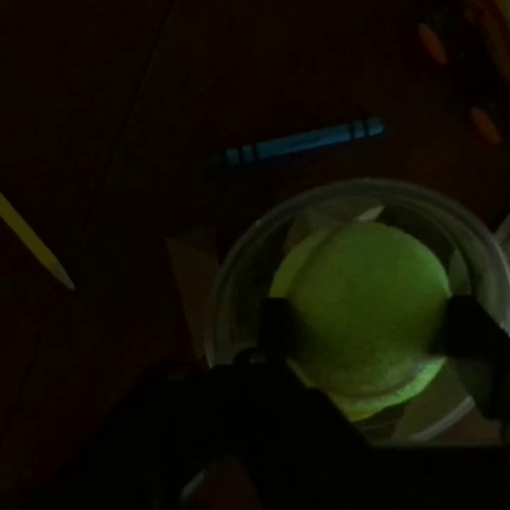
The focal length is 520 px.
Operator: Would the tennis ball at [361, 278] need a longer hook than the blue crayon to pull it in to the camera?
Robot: No
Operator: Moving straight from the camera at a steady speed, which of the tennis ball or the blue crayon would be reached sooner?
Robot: The tennis ball
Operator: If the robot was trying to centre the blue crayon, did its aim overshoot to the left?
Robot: Yes
